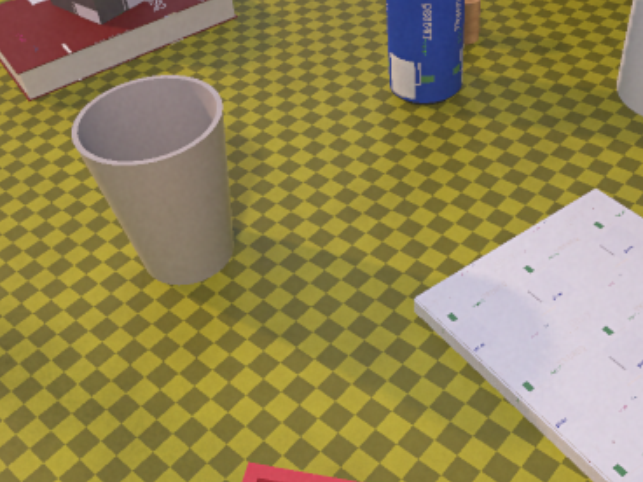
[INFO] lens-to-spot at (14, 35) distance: 0.64 m
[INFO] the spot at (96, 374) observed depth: 0.41 m
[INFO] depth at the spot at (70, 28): 0.63 m
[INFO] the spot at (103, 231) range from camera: 0.49 m
